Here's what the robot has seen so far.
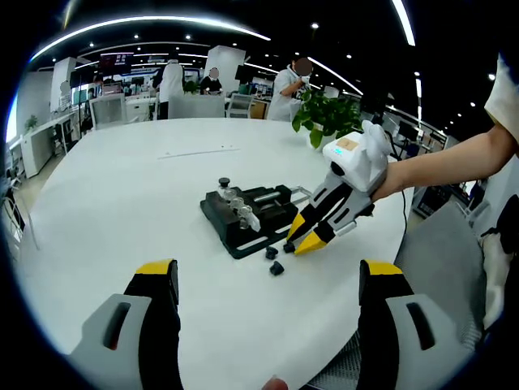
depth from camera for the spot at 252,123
113.8 centimeters
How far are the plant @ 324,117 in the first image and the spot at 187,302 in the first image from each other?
80.1 centimeters
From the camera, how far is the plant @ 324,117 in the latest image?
70.7 centimeters
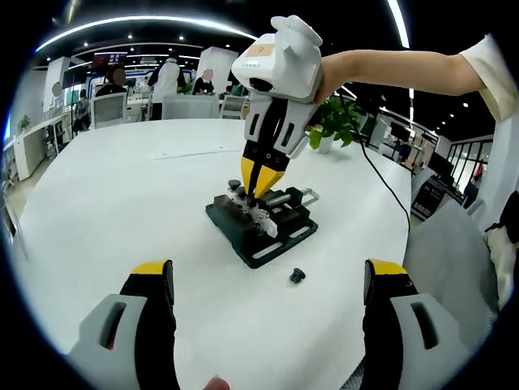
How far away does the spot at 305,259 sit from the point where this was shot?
22.9 centimeters
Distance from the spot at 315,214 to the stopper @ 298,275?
16.8 centimeters
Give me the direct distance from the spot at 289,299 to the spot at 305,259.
7.1 centimeters
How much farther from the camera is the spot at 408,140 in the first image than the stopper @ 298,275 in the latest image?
313.9 centimeters
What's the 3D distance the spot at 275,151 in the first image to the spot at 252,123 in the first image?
57.4 centimeters
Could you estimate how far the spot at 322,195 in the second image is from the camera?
41.5 centimeters
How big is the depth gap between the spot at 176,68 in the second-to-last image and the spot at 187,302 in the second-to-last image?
138.3 centimeters
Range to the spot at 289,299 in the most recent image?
17.0 centimeters
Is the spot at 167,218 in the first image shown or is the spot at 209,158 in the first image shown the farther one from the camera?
The spot at 209,158 in the first image shown
